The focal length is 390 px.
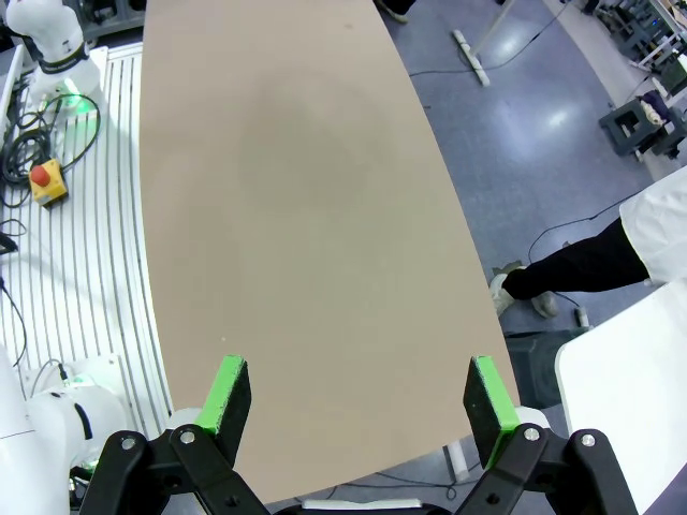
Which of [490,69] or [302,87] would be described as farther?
[490,69]

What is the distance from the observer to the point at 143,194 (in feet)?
2.01

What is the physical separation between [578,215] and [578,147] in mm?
581

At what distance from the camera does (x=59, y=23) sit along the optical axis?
0.54 m

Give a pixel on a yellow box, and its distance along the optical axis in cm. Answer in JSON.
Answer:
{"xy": [44, 177], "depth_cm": 61.6}

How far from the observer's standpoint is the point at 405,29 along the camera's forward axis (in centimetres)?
217.1

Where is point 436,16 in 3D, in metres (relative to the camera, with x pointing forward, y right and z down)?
(2.303, 0.647, -1.767)

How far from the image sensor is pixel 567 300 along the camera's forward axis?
6.156 feet

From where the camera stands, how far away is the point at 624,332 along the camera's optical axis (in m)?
0.81

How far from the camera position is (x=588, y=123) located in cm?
240.8

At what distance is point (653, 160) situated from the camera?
2.59m

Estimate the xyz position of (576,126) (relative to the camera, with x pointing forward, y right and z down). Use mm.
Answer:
(2350, 1689, -1020)

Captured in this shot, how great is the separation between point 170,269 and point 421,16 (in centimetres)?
253.2

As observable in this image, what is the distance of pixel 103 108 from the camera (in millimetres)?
774

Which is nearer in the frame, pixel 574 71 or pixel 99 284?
pixel 99 284

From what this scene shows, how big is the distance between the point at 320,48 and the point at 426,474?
5.203 feet

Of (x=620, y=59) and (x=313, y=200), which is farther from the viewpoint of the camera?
(x=620, y=59)

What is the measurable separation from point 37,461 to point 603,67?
4.39m
